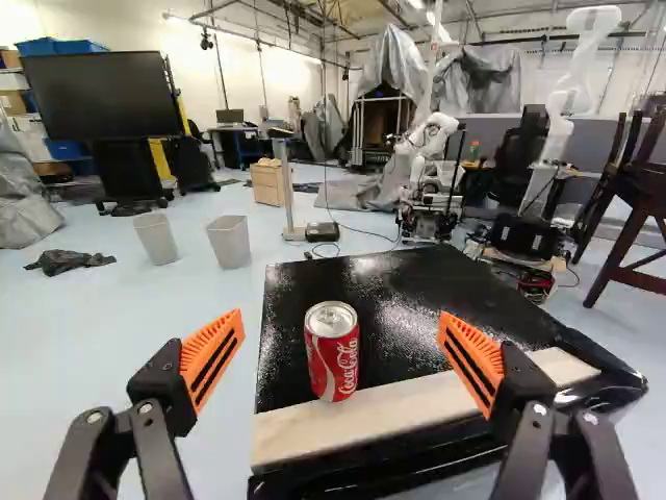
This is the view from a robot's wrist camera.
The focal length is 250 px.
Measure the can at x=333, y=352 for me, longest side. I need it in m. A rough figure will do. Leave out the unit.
0.1
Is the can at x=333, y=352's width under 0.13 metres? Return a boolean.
true
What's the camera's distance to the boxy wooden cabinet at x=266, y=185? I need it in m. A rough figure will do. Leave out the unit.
3.6
